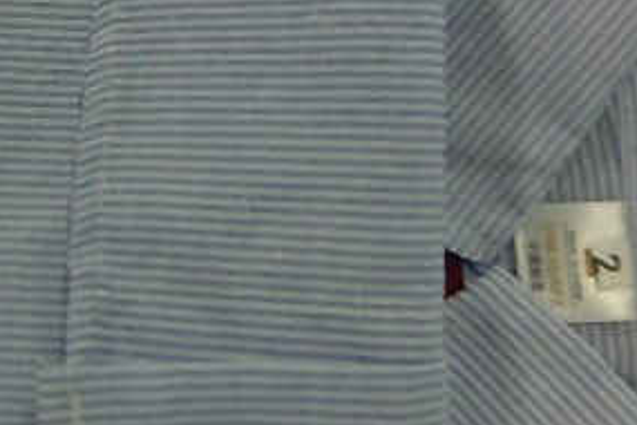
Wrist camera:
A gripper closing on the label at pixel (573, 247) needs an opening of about 2.5 centimetres.
